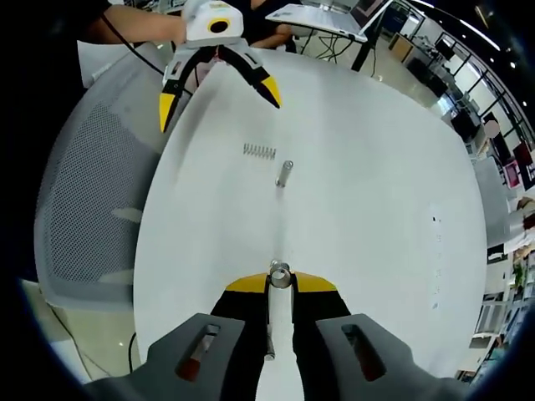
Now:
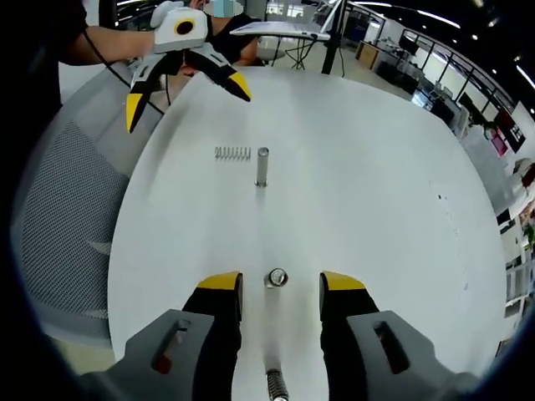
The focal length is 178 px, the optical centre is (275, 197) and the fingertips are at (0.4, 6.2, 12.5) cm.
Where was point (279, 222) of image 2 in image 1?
[292, 222]
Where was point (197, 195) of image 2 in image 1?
[223, 187]
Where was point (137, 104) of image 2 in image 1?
[170, 106]
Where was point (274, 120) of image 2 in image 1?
[300, 121]
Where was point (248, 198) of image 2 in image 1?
[268, 197]
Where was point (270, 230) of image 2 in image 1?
[283, 228]
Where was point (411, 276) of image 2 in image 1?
[390, 290]
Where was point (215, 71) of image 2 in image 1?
[248, 72]
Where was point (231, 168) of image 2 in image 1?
[255, 165]
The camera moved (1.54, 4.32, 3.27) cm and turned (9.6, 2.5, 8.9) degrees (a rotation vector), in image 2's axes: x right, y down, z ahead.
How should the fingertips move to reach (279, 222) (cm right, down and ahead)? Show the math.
Match in image 1: (292, 222)
Lens distortion: small
Corrected for the turn = (292, 222) rotated by (-9.6, -2.5, -8.9) degrees = (291, 251)
Parallax in y = 251 - 222 = 29 px
Pixels from centre = 251 - 197 = 54 px
Depth = (focal length * move down - pixels from centre * move ahead) / parallax = (178 * 4.32 - 54 * 3.27) / 29 = (768.96 - 176.58) / 29 = 592.38 / 29 = 20.4 cm
Right of the camera = (x - centre x) * depth / focal length = (279 - 275) * 20.4 / 178 = 0.5 cm
Down from the camera = (y - centre y) * depth / focal length = (222 - 197) * 20.4 / 178 = 2.9 cm
Offset = (right, down, depth) - fingertips = (0.5, 2.9, 20.4) - (0.4, 6.2, 12.5) = (0.1, -3.3, 7.9) cm
Between the fingers? no
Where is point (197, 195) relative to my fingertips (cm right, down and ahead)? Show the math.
Match in image 1: (223, 187)
Lens distortion: small
Corrected for the turn = (223, 187) rotated by (-9.6, -2.5, -8.9) degrees = (215, 226)
Parallax in y = 226 - 195 = 31 px
Pixels from centre = 226 - 197 = 29 px
Depth = (focal length * move down - pixels from centre * move ahead) / parallax = (178 * 4.32 - 29 * 3.27) / 31 = (768.96 - 94.83) / 31 = 674.13 / 31 = 21.7 cm
Right of the camera: about -10.1 cm
Down from the camera: about -0.3 cm
Offset = (right, down, depth) - fingertips = (-10.1, -0.3, 21.7) - (0.4, 6.2, 12.5) = (-10.5, -6.5, 9.2) cm
Between the fingers? no
